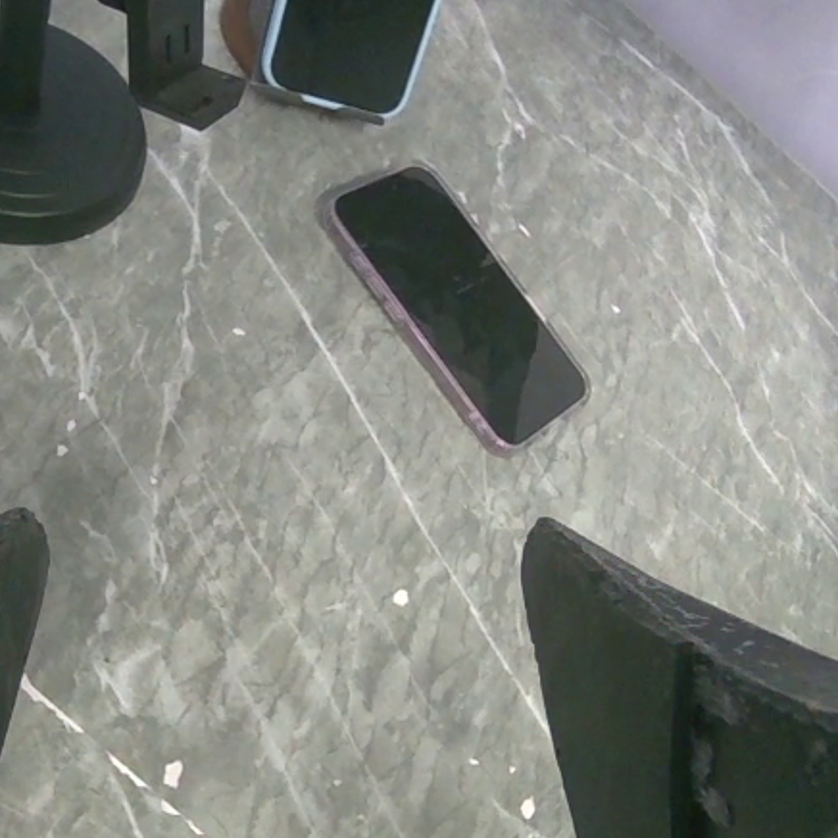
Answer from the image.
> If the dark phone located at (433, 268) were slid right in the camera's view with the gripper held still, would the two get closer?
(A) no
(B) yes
(A)
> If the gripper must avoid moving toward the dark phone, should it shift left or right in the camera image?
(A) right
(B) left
(B)
